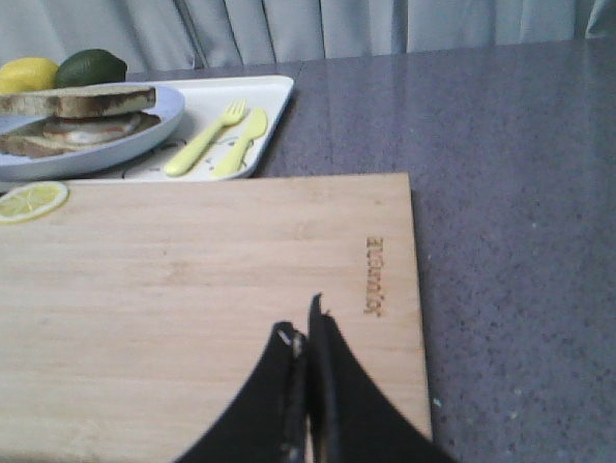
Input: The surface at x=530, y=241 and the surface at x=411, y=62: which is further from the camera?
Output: surface at x=411, y=62
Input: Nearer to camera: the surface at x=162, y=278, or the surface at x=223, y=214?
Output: surface at x=162, y=278
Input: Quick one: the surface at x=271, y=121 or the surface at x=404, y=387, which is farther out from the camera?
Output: surface at x=271, y=121
